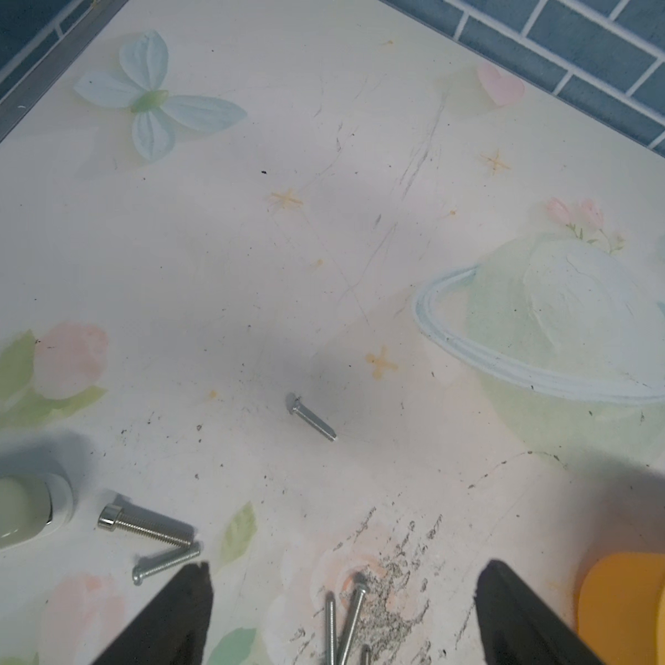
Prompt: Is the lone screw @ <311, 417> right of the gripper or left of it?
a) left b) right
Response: a)

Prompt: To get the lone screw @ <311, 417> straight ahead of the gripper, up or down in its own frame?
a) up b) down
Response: b)

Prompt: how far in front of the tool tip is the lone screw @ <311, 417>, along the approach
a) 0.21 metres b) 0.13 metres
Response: b)

